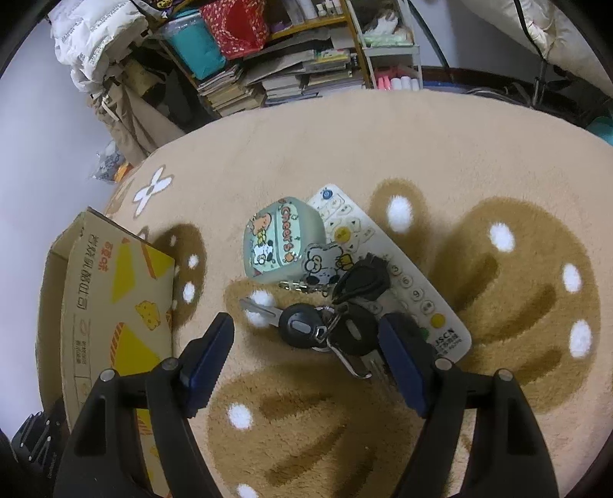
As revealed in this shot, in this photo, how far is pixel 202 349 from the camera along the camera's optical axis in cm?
8.1

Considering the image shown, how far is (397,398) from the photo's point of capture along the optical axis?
113mm

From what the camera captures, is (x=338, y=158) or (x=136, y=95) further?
(x=136, y=95)

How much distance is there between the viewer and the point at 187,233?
222 millimetres

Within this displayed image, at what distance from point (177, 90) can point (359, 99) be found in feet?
3.488

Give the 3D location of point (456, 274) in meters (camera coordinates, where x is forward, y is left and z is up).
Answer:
(0.125, -0.094, -0.012)

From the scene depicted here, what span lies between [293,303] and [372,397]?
81mm

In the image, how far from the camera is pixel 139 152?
83.0 centimetres

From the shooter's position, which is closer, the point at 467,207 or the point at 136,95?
the point at 467,207

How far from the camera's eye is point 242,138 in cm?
26.3

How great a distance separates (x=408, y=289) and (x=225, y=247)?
148 millimetres

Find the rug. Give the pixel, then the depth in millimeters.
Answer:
(440,153), 161 millimeters

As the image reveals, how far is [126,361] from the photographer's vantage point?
0.124m

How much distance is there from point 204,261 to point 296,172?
4.54 inches

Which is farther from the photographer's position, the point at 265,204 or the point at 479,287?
the point at 265,204

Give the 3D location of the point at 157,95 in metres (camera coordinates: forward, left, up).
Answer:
(0.739, 0.675, 0.729)

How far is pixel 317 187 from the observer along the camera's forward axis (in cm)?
18.8

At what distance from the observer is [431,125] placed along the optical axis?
176 mm

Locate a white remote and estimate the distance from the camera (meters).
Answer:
(403, 283), 0.119 meters
